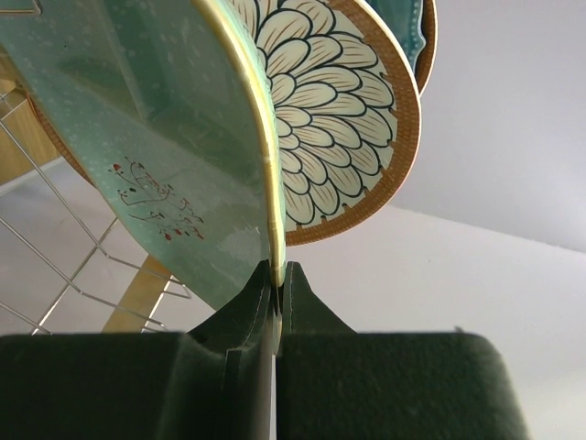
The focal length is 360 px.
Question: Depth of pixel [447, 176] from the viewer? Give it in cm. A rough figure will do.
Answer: 59 cm

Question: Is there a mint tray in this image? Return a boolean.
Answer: True

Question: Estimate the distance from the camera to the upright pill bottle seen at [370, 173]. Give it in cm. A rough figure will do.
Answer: Upright pill bottle not found

